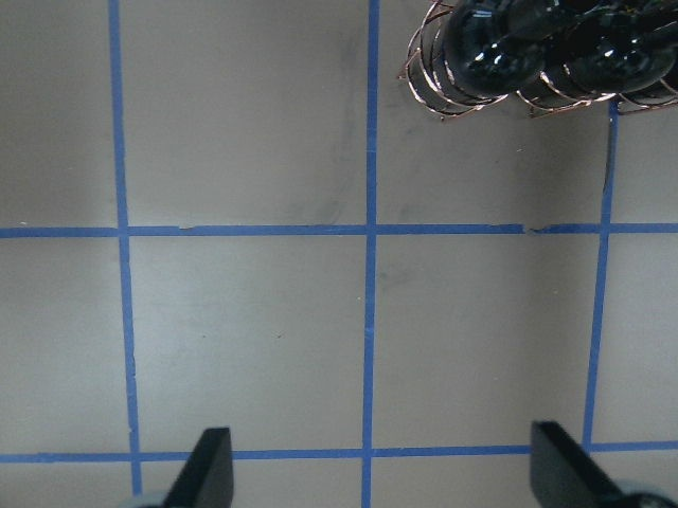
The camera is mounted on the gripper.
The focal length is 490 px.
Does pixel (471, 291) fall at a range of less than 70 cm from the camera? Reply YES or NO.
YES
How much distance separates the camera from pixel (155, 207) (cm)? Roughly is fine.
Approx. 48 cm
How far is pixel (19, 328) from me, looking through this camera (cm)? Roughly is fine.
Approx. 49 cm
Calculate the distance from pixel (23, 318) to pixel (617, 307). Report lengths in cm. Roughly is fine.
Approx. 60 cm
